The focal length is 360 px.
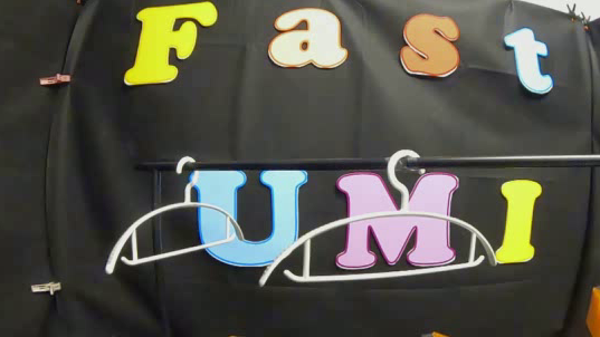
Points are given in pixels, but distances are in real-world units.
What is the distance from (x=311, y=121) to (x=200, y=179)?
370 mm

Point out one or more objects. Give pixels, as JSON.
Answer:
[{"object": "black rail", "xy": [548, 160]}]

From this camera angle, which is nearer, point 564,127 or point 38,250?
point 38,250

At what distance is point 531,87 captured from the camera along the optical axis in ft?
3.29

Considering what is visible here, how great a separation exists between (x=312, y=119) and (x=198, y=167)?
0.47 metres

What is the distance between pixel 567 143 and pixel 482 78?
40.5 centimetres

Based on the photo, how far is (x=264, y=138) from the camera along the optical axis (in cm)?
101.5

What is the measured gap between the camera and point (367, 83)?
3.395ft

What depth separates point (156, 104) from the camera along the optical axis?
1.01 metres

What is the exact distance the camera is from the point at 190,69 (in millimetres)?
1019

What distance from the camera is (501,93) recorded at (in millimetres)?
1015

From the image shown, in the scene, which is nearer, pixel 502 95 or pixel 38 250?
pixel 38 250

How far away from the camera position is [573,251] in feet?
3.13

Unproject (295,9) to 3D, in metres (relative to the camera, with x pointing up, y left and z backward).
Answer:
(0.583, 0.025, -1.051)

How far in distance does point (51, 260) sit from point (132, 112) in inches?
23.62

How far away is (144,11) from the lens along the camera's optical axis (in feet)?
3.38

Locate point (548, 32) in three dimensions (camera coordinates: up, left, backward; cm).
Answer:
(60.7, -93.8, -104.0)
